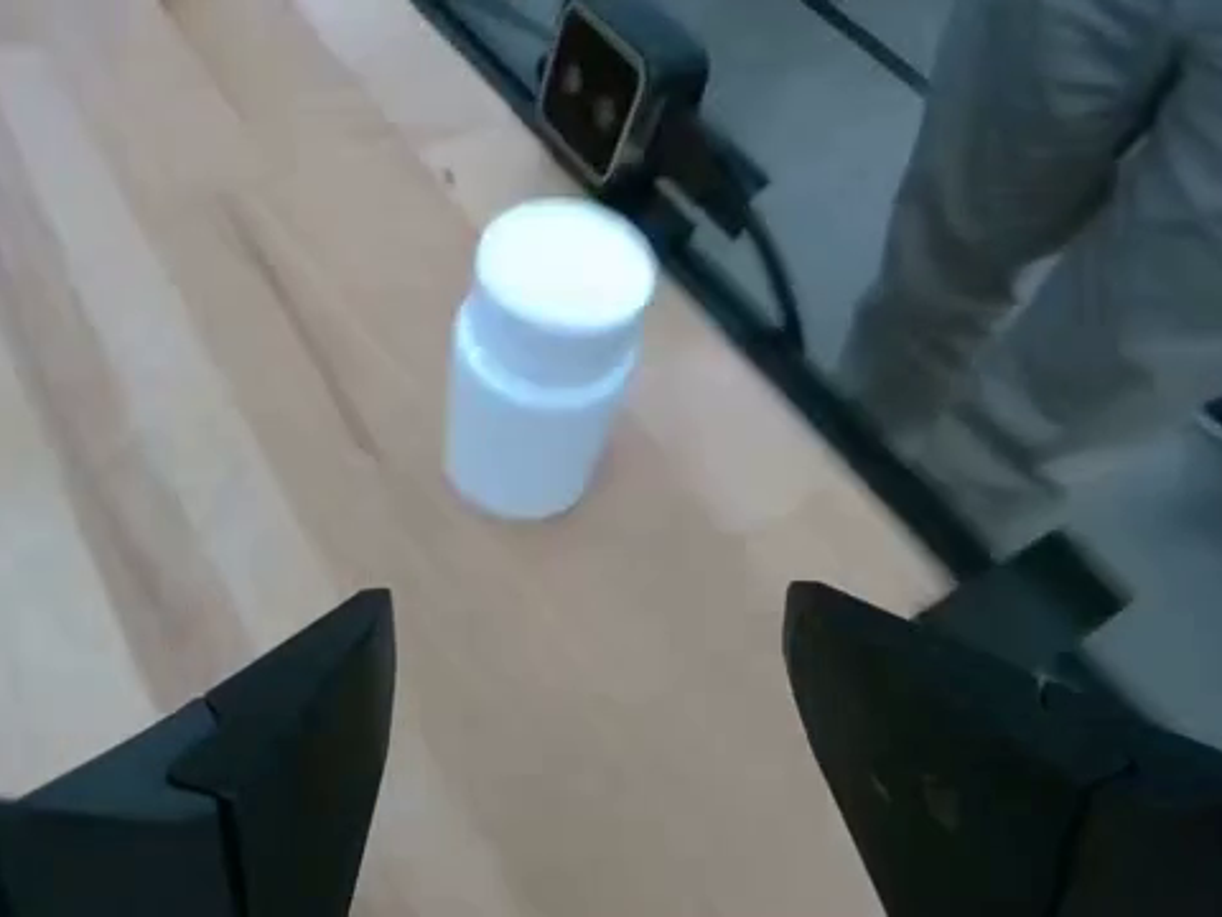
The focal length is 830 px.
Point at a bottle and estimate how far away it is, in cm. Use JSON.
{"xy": [548, 317], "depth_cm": 15.0}
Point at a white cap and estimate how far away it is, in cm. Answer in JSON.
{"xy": [566, 271], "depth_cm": 15.7}
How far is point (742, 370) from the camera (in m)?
0.246
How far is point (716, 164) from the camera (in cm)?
24.5
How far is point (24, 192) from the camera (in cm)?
25.1
